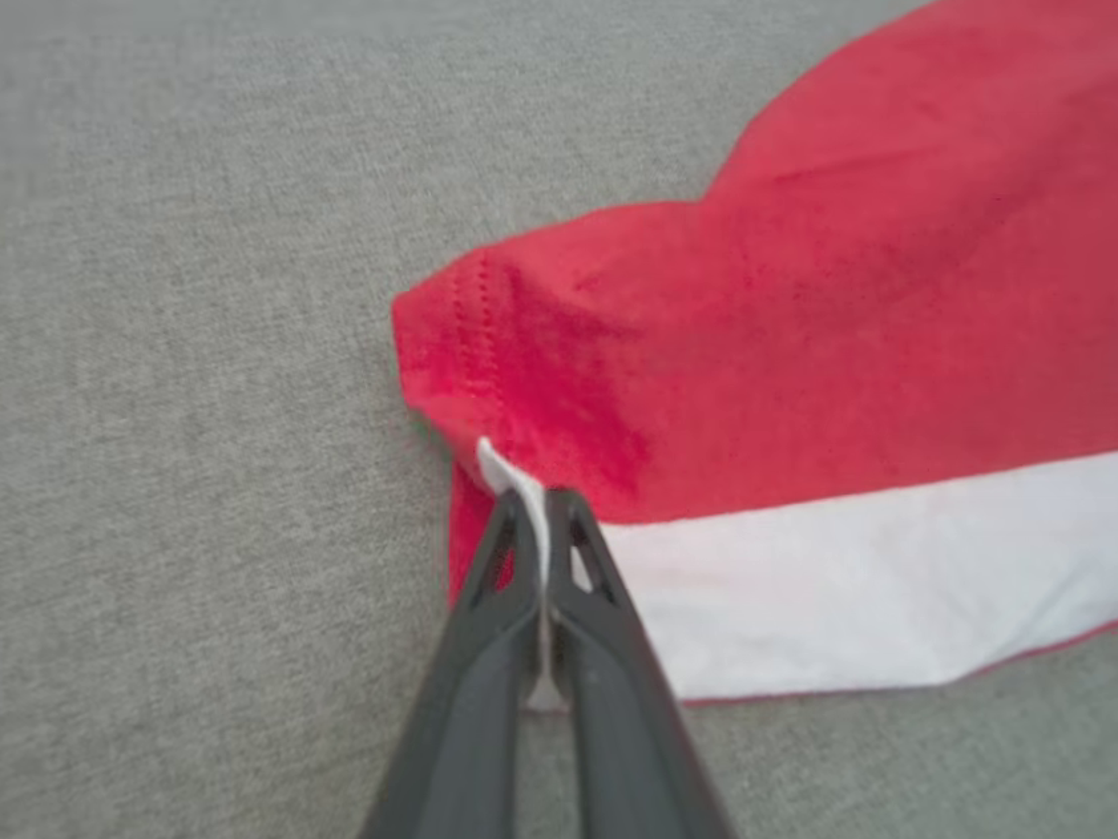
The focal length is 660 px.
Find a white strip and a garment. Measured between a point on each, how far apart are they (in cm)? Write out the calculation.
White strip: pixel (880, 591), depth ≈ 11.7 cm
Garment: pixel (957, 387), depth ≈ 12.2 cm
Offset across the image ≈ 4.1 cm
Depth offset = 12.2 - 11.7 = 0.5 cm
Total distance = √(offset across the image² + depth offset²) = √(4.1² + 0.5²) = 4.1 cm
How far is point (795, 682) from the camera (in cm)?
11.2
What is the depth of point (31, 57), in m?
0.168
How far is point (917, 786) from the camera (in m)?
0.114
